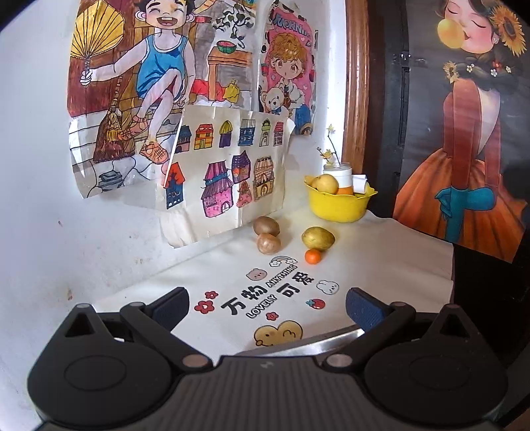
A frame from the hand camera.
**Question:** If the image is cropped to the columns between its left edge and the poster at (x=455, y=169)'s center, is the yellow fruit at (x=317, y=238)'s center inside the crop?
**Answer:** Yes

**Question:** Would taping a card over the left half of the image leave the poster mostly uncovered?
**Answer:** Yes

**Question:** If the items were numbered upward starting from the bottom of the picture, which of the poster or the yellow fruit at (x=317, y=238) gets the smaller number?
**Answer:** The yellow fruit

